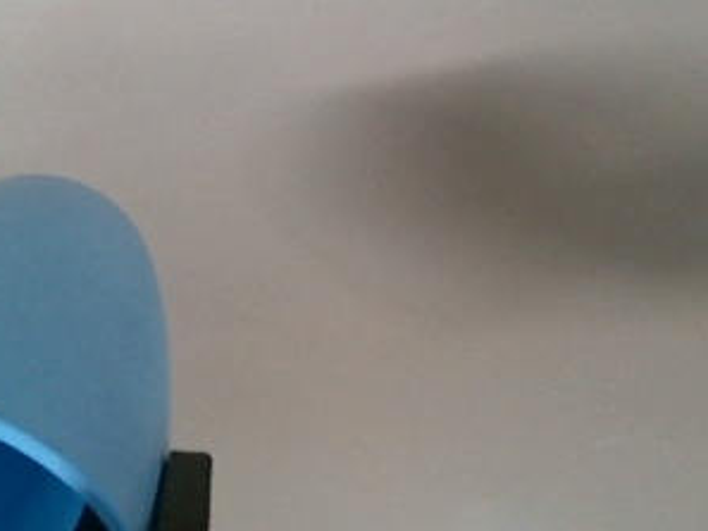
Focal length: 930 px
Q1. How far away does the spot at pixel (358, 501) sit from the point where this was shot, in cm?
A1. Maybe 39.7 centimetres.

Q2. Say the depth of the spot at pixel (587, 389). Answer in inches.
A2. I'd say 13.3 inches.

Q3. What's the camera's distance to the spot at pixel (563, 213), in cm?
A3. About 31.4 centimetres.

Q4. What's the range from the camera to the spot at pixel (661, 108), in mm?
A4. The depth is 289 millimetres.

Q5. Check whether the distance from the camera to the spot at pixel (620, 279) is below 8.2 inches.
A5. no

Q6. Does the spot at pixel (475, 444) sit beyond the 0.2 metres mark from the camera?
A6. yes

